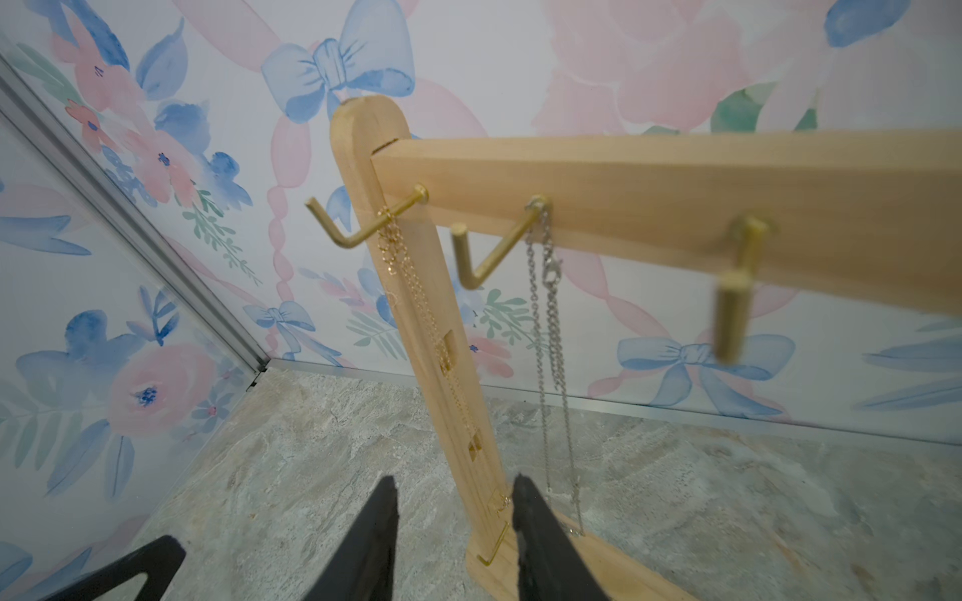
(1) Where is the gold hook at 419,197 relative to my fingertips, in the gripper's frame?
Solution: Left 1.4 cm, then up 6.7 cm, then forward 4.9 cm.
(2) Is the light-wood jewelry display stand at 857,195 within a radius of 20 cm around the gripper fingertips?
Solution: Yes.
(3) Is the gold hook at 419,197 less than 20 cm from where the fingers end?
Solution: Yes.
